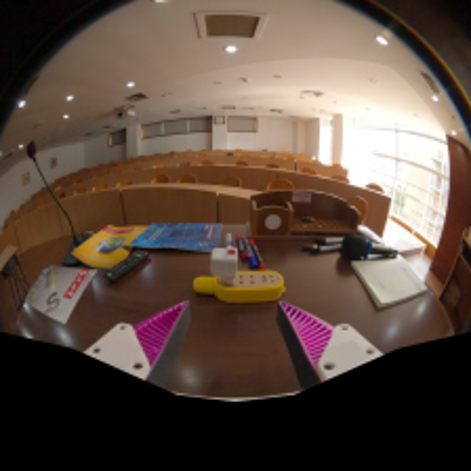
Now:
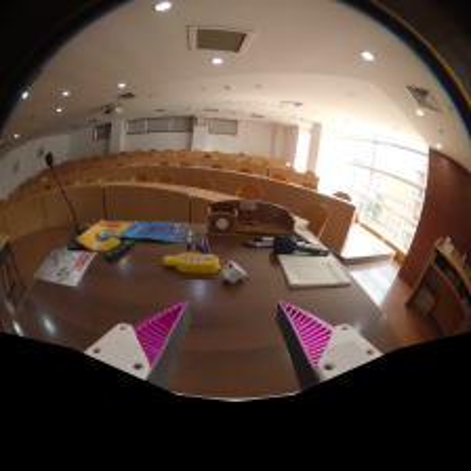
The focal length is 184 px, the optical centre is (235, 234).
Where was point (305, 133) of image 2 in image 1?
[327, 126]
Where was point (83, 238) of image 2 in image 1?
[79, 251]
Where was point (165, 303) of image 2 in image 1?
[203, 365]
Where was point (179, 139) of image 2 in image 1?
[199, 140]
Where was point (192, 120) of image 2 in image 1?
[210, 120]
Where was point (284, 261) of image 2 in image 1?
[362, 270]
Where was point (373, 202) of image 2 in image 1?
[401, 194]
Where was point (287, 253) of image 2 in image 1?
[360, 258]
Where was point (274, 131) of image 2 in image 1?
[294, 126]
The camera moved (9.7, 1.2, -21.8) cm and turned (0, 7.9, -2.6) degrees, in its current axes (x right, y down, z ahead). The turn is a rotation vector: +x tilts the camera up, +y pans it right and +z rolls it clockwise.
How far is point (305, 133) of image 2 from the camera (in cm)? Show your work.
Match in image 1: (327, 126)
Lens distortion: too large to triangulate
Estimated depth: about 571.5 cm
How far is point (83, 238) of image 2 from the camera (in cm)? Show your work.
Match in image 1: (79, 251)
Lens distortion: too large to triangulate
Estimated depth: about 56.9 cm
